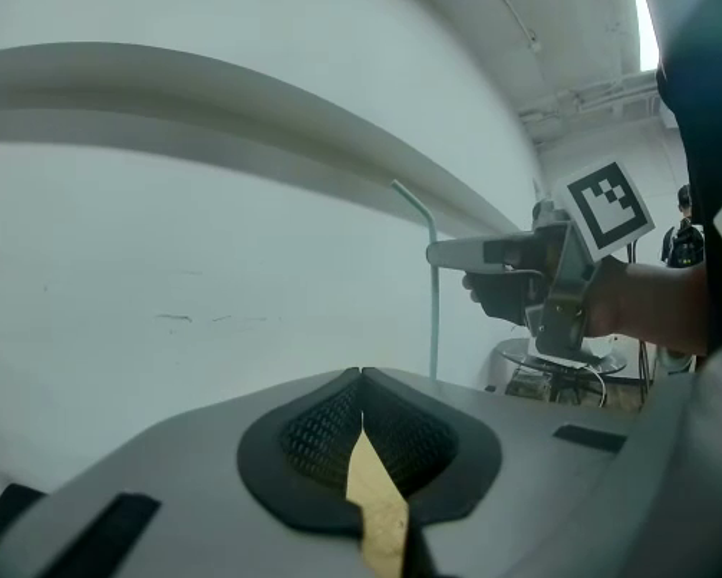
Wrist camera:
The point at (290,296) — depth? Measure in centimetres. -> roughly 51.6 cm
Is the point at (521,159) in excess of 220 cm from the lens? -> no
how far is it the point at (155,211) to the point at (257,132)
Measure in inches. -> roughly 11.9 in
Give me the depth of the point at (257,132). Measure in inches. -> roughly 16.6 in
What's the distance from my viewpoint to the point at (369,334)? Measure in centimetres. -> roughly 67.0 cm
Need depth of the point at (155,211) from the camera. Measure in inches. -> roughly 12.6 in
